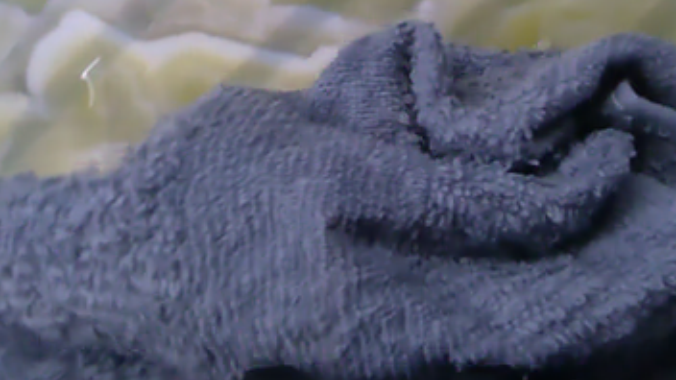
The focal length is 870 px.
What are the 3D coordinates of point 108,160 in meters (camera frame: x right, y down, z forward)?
(-0.075, -0.010, 0.290)

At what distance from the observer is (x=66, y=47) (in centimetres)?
28.8

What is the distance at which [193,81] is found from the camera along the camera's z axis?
11.16 inches

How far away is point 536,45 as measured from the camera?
0.268 m

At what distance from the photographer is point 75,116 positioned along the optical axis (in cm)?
29.0

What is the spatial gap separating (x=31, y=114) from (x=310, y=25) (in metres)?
0.096

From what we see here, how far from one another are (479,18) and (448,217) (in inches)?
4.59

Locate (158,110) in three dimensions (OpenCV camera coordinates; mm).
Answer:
(-58, -26, 286)

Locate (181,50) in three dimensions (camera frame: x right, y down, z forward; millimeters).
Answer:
(-51, -45, 283)

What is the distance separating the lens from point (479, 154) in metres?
0.186

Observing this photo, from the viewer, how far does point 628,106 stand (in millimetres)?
195

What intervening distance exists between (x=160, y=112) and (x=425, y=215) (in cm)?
14.0

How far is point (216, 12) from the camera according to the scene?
28.1 cm

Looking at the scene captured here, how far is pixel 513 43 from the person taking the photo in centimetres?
26.9

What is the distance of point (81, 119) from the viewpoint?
28.9 cm
